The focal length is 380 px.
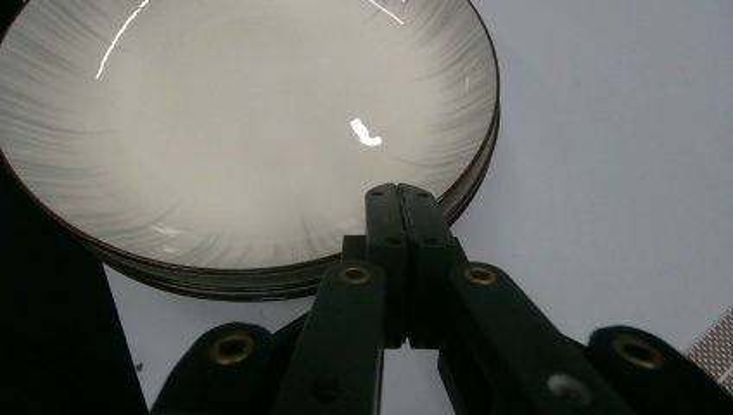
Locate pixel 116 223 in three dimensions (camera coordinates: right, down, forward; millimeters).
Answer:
(-84, 5, 127)

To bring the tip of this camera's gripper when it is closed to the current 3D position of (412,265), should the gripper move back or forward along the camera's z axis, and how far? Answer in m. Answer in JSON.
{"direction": "back", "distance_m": 0.031}

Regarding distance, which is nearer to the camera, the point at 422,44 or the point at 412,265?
the point at 412,265

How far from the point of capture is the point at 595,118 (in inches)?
7.73

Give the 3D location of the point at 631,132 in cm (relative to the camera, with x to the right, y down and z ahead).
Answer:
(13.9, -4.0, 19.3)

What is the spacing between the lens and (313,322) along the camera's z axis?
6.1cm

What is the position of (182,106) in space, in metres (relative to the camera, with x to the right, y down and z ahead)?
(-0.082, -0.046, 0.169)

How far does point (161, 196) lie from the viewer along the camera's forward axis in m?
0.15

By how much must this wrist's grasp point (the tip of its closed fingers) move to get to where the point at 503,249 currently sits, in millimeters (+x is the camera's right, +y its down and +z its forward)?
(48, 9, 43)

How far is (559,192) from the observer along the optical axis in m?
0.17

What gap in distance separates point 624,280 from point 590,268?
0.046ft

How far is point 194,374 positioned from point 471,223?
0.13 metres

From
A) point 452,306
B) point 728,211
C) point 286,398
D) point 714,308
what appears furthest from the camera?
point 728,211

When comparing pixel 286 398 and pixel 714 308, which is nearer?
pixel 286 398

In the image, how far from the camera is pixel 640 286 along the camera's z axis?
5.94 inches

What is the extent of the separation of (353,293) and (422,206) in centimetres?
3.6

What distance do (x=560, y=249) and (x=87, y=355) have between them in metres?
0.18

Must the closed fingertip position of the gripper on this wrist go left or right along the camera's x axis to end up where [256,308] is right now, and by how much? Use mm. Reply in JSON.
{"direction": "left", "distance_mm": 46}

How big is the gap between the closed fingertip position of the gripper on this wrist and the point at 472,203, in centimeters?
6.6

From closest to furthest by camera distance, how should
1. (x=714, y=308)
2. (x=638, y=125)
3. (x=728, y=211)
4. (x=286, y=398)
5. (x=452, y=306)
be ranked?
(x=286, y=398) → (x=452, y=306) → (x=714, y=308) → (x=728, y=211) → (x=638, y=125)

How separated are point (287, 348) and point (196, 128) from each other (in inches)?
5.19

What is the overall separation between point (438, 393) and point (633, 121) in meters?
0.17

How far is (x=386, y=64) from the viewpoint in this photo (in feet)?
0.60

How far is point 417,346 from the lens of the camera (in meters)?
0.08

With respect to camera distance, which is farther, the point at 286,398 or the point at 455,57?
the point at 455,57

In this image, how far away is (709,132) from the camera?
0.20 meters

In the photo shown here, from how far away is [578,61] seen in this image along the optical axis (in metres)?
0.22
